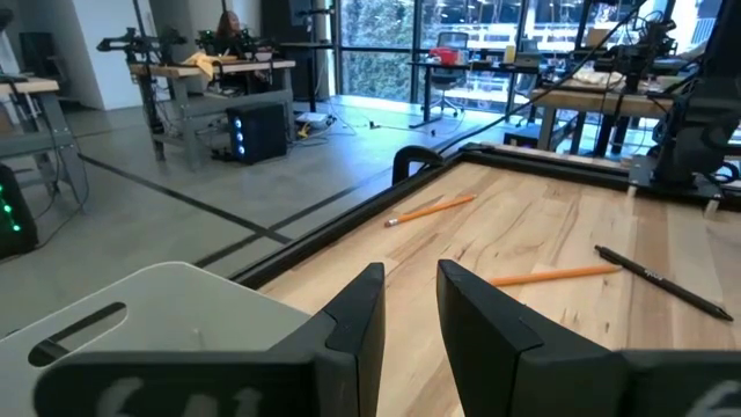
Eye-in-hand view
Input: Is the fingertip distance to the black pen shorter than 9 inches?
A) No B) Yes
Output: A
